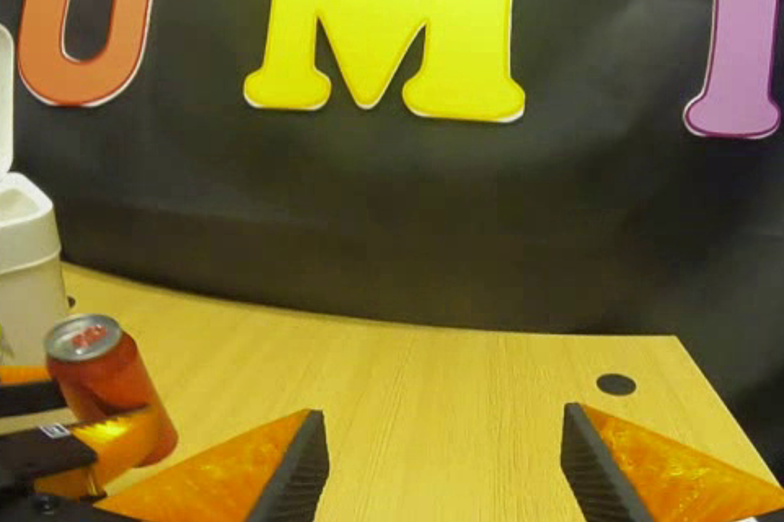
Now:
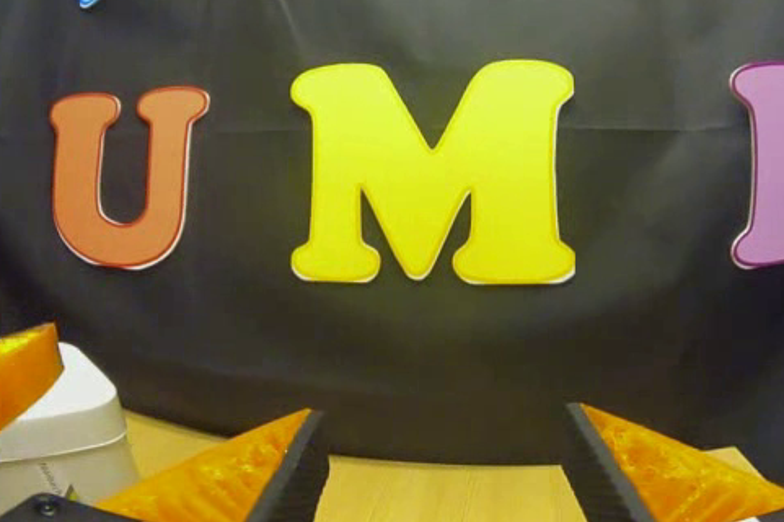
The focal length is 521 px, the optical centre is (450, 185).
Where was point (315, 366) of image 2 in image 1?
[260, 200]
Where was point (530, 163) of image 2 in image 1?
[487, 2]
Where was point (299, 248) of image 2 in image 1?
[252, 74]
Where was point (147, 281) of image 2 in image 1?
[101, 116]
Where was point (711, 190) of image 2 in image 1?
[667, 50]
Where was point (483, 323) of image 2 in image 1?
[428, 160]
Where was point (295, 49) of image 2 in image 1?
out of view
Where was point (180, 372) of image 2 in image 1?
[125, 212]
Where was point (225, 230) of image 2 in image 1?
[182, 62]
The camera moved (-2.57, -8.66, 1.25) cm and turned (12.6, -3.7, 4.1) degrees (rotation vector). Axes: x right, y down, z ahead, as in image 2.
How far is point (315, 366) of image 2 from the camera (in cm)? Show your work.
Match in image 1: (260, 200)
Lens distortion: too large to triangulate
Estimated depth ~ 64.5 cm
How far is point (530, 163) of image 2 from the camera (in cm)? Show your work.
Match in image 1: (487, 2)
Lens distortion: too large to triangulate
Estimated depth ~ 61.5 cm
